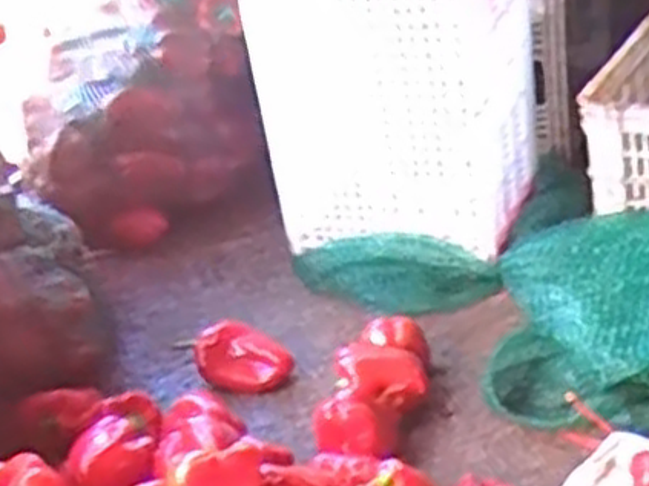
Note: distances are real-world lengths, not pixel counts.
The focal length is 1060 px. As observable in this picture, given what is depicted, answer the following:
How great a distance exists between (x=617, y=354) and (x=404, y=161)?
506 millimetres

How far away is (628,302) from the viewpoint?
1.262 m

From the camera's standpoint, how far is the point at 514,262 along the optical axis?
138.6 centimetres

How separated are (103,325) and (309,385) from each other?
1.049 ft

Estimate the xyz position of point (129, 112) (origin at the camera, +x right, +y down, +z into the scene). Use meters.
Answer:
(-0.315, -0.211, 1.749)

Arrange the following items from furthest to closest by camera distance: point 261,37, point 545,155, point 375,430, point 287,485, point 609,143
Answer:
1. point 545,155
2. point 261,37
3. point 609,143
4. point 375,430
5. point 287,485

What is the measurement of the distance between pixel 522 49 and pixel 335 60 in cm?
32.1

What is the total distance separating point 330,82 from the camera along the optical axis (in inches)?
62.86

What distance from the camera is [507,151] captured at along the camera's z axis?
1.692 m

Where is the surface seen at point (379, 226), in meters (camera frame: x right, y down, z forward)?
(0.087, -0.026, 1.654)

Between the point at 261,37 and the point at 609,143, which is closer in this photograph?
the point at 609,143

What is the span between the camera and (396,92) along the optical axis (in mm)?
1552

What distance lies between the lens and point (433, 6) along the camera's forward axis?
4.861 ft

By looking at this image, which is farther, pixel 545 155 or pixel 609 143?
pixel 545 155

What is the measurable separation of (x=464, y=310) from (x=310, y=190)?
30.9 cm

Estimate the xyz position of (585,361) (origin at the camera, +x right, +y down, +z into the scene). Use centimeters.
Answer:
(31.5, 14.3, 125.6)

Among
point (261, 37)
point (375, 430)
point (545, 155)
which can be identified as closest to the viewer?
point (375, 430)

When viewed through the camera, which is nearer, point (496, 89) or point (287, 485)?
point (287, 485)

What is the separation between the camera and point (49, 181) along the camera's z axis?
5.966ft

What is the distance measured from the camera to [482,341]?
152.6cm

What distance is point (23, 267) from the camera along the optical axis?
1.472 metres

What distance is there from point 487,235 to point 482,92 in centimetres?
22.4

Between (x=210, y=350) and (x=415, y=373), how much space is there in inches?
12.24
